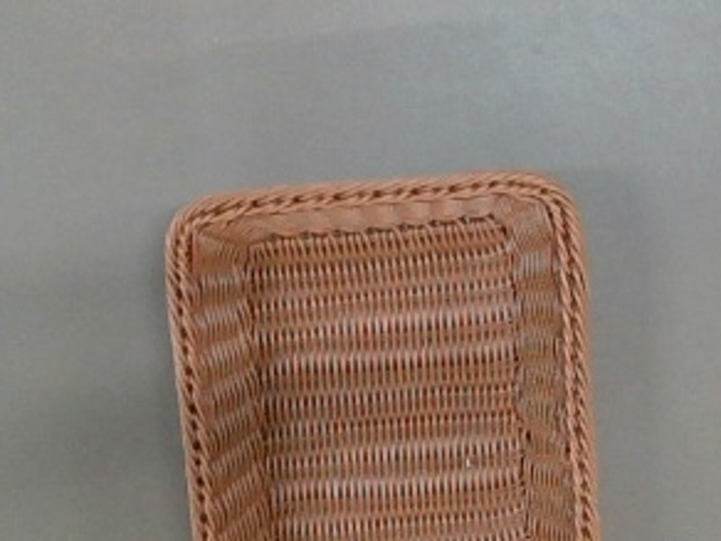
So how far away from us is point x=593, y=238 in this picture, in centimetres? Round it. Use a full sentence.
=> Point x=593, y=238 has a depth from the camera of 60 cm.
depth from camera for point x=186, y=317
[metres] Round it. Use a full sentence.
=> Along the camera's viewing axis, point x=186, y=317 is 0.58 m out.
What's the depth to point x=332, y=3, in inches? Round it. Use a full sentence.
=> In camera coordinates, point x=332, y=3 has a depth of 23 in.
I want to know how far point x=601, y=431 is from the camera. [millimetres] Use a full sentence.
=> From the viewpoint of this photo, point x=601, y=431 is 624 mm away.
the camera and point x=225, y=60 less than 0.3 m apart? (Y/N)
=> N
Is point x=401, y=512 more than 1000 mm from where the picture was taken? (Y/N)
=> N
